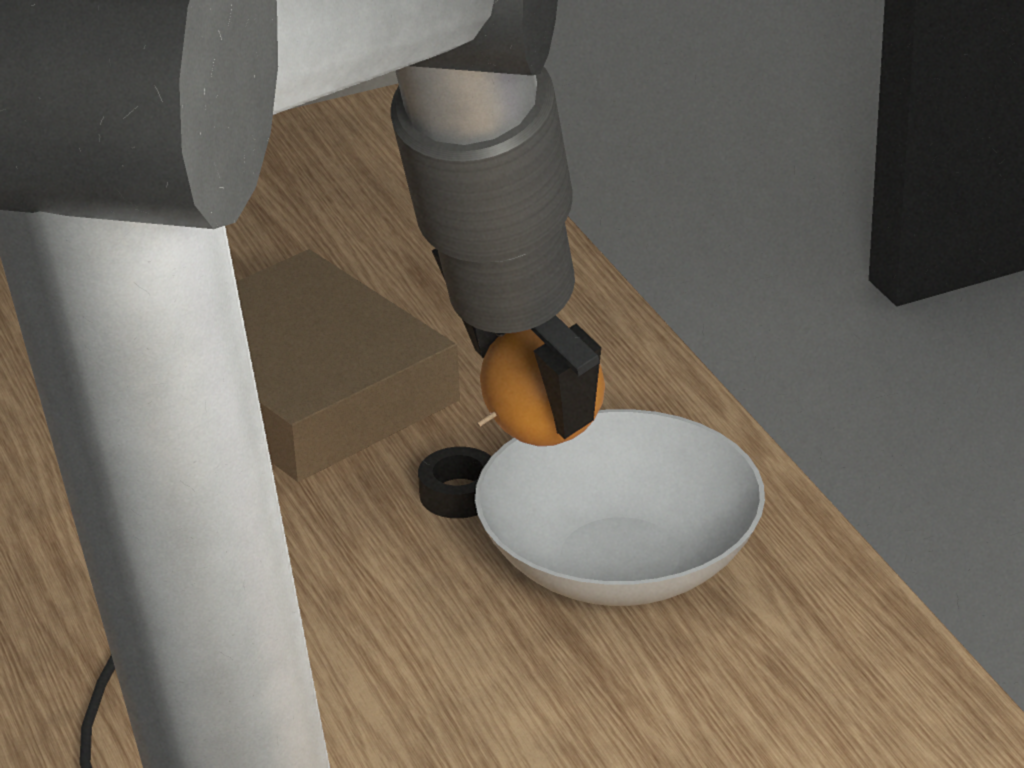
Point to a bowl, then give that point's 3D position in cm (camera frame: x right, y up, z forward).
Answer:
(622, 507), at (6.9, -7.7, 160.1)

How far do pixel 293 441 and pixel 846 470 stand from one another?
1.406 m

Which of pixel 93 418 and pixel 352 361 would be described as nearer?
pixel 93 418

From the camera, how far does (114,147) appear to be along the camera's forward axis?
1.973 feet

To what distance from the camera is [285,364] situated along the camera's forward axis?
1.670m

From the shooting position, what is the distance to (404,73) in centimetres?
109.3

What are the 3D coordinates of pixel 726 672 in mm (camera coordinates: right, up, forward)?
(124, -166, 1479)

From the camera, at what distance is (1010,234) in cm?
321.4

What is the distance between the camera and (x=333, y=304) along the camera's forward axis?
1.727m

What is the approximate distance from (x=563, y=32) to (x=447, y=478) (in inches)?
90.01

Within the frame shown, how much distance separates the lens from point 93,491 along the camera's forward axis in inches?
27.99

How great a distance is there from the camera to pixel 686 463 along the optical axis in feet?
5.241

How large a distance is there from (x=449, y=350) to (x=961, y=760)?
0.456m

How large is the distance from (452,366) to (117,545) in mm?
971

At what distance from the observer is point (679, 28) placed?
151.26 inches

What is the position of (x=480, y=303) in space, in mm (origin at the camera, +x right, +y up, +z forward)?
(-15, 37, 1192)

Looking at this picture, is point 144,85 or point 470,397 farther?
point 470,397
